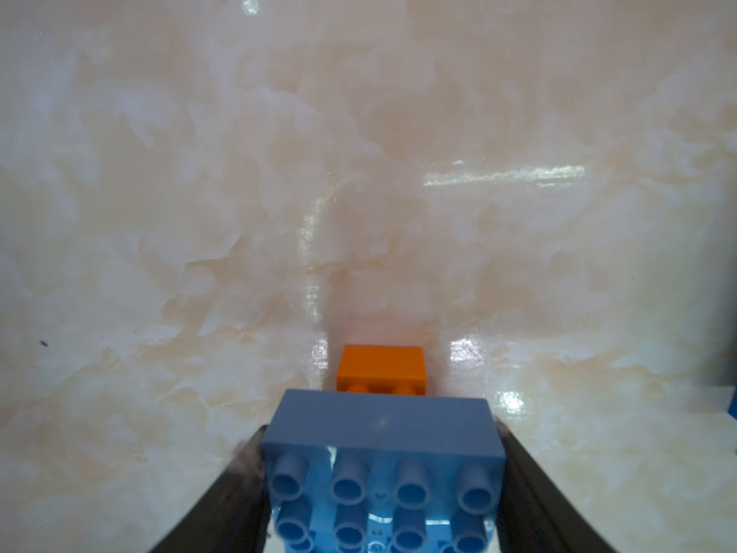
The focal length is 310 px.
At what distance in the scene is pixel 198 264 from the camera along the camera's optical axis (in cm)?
12.2

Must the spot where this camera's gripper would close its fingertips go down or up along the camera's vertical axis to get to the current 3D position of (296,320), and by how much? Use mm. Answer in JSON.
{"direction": "up", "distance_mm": 33}

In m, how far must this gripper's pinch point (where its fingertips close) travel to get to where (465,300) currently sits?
0.059

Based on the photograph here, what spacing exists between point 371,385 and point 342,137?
0.079 m

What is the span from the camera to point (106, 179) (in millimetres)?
115

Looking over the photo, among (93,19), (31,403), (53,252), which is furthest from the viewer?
(31,403)

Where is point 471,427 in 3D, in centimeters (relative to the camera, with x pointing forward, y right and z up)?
(7.9, 2.6, -3.6)

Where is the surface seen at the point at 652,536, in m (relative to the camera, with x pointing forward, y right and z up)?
(0.145, 0.134, -0.114)

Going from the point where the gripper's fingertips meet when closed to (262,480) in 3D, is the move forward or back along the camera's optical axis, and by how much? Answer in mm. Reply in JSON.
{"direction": "back", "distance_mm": 24}

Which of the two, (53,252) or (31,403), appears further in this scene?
(31,403)

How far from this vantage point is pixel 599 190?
0.105 m

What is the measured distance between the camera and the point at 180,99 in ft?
0.347

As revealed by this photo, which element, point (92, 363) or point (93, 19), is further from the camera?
point (92, 363)

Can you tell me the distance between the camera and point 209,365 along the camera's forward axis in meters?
0.135

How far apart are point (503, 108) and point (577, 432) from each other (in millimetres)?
126

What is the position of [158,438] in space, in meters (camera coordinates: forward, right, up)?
(0.148, -0.098, -0.071)

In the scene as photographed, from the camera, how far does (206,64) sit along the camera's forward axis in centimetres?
10.2

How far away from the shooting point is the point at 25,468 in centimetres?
15.9

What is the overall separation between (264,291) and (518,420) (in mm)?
117

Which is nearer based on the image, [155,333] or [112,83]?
[112,83]

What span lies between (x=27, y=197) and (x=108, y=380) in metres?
0.076

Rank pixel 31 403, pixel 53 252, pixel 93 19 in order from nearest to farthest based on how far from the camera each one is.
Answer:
pixel 93 19 < pixel 53 252 < pixel 31 403

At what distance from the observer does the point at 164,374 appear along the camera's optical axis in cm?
13.8

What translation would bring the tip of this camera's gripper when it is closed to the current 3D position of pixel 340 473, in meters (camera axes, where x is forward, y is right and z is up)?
(-0.024, -0.009, 0.007)

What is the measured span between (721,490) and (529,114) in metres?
0.176

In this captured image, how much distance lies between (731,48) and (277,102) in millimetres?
142

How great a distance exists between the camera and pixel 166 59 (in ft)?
0.337
